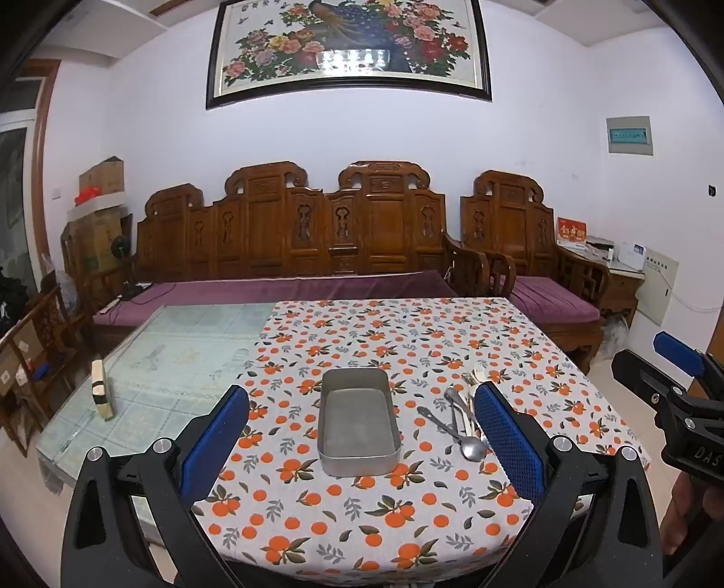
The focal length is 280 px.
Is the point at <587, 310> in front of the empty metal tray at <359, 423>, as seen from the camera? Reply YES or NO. NO
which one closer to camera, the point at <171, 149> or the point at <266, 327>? point at <266, 327>
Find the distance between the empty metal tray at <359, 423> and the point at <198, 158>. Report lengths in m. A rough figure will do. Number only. 1.8
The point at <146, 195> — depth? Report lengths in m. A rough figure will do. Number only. 1.5
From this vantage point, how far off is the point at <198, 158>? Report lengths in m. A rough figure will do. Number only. 1.4
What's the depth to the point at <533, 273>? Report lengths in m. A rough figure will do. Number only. 1.6
